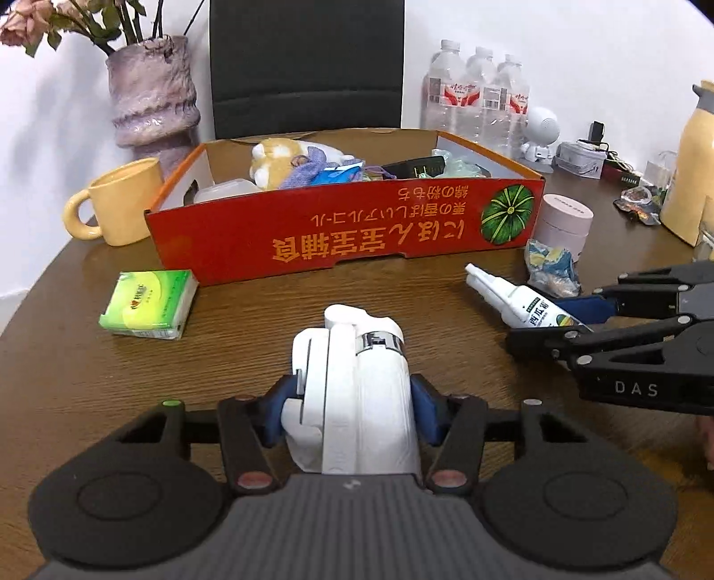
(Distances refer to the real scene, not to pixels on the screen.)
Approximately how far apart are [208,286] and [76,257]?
23.0 cm

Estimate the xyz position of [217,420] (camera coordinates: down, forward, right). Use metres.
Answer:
(0.034, 0.087, -0.040)

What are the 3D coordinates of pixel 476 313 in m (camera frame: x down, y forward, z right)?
(0.009, 0.215, 0.083)

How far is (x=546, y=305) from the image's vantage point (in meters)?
0.175

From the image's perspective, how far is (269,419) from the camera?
0.334 feet

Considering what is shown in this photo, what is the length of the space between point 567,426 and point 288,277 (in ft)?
0.692

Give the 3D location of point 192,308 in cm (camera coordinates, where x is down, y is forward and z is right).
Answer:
(0.6, 21.8, -11.6)

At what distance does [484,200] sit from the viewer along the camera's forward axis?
244mm

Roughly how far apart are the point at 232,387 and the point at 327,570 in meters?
0.145

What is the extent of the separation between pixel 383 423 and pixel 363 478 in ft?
0.197

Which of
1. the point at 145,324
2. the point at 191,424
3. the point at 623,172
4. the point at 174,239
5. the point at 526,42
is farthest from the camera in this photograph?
the point at 623,172

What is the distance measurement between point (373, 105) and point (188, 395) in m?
0.400

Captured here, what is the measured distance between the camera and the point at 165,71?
29.8 cm

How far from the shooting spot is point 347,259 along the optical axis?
256 millimetres

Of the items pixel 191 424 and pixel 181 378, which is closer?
pixel 191 424

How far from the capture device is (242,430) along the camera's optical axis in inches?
3.13

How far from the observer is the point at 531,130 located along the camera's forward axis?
51.5 centimetres

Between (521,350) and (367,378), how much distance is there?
0.099 meters

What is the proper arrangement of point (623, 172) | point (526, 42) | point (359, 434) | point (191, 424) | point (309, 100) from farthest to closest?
point (623, 172)
point (526, 42)
point (309, 100)
point (359, 434)
point (191, 424)

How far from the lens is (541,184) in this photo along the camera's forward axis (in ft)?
0.805

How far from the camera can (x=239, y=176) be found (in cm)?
39.1

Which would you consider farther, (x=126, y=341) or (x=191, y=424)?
(x=126, y=341)

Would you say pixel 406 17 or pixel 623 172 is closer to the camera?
pixel 406 17
